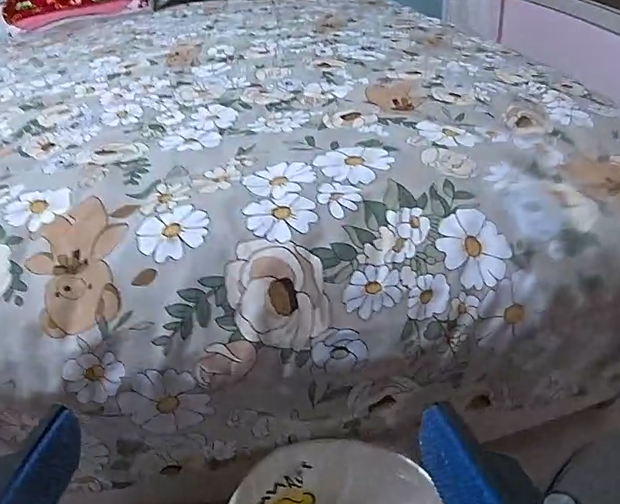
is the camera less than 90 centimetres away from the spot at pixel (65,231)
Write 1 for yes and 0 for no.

1

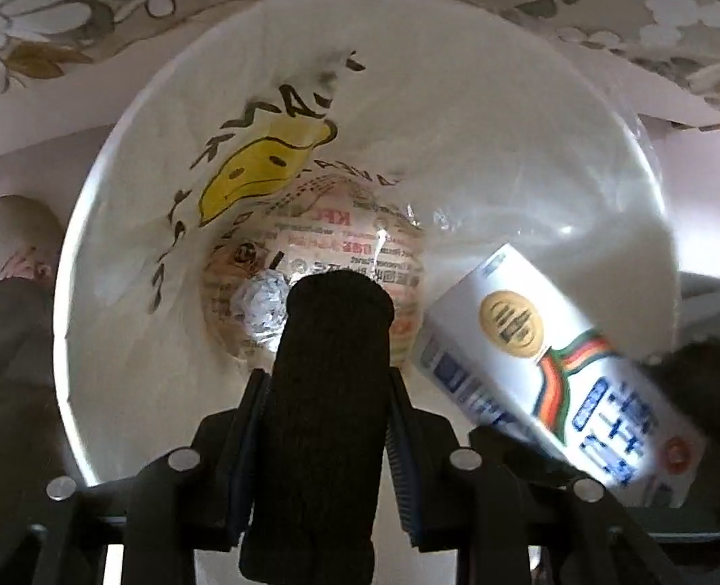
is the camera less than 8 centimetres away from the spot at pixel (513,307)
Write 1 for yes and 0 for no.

0

